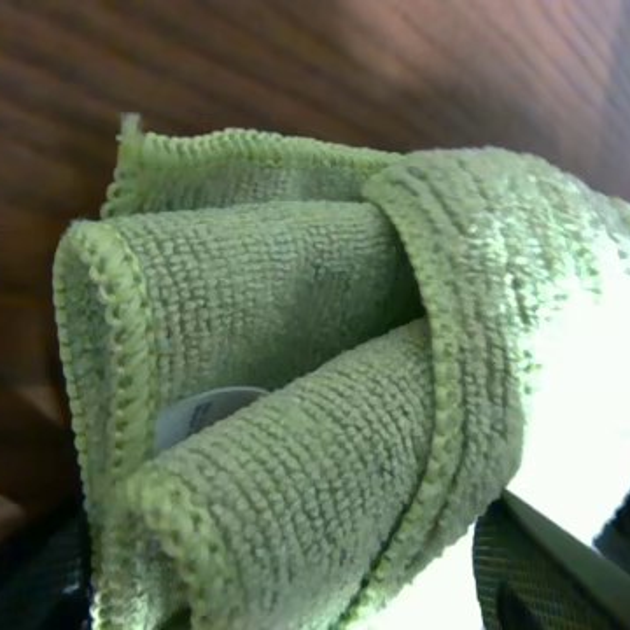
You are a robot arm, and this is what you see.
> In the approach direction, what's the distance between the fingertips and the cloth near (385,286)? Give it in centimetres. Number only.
1.1
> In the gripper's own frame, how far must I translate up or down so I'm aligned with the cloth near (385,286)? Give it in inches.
up by 1.5
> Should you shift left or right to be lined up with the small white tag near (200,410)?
left
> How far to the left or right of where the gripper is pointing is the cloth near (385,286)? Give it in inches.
right by 0.6
